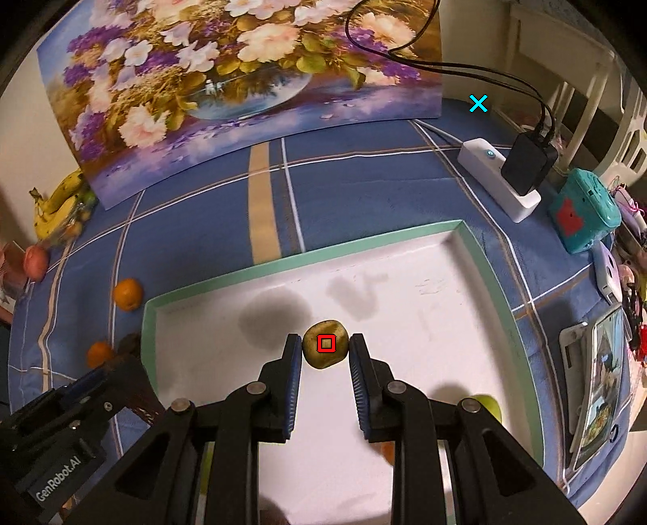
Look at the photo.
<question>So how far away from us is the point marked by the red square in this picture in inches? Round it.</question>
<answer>approx. 4 inches</answer>
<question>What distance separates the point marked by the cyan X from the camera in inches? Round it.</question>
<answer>approx. 13 inches</answer>
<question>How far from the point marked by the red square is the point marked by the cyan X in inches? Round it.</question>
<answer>approx. 22 inches</answer>
